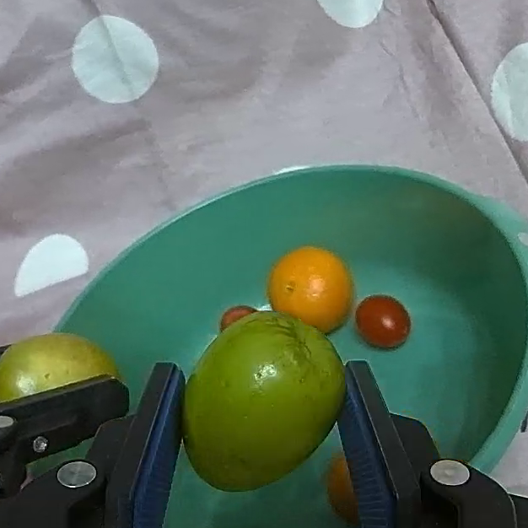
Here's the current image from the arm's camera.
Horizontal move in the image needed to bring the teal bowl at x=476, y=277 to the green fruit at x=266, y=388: left.
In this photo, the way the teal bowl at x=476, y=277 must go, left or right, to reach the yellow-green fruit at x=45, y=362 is left.
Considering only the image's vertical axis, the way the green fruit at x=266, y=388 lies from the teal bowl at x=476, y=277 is down.
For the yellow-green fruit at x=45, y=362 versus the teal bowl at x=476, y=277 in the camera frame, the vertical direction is down.
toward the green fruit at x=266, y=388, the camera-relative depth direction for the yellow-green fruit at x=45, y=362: closer
